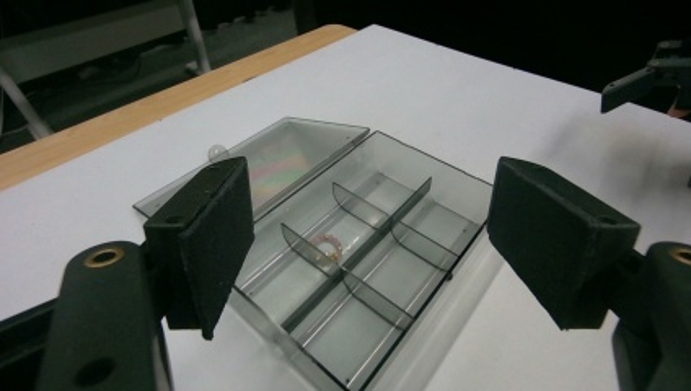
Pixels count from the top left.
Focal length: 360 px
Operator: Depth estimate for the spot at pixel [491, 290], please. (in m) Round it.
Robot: Its depth is about 0.26 m.
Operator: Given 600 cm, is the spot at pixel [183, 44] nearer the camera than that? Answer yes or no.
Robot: yes
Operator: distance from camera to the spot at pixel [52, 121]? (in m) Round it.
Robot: 1.61 m or so.
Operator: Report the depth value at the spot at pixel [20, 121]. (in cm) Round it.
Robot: Looks like 164 cm.
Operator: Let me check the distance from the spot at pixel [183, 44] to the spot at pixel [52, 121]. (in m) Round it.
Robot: Just about 0.91 m.
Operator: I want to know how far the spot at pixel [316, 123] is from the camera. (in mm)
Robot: Roughly 403 mm.
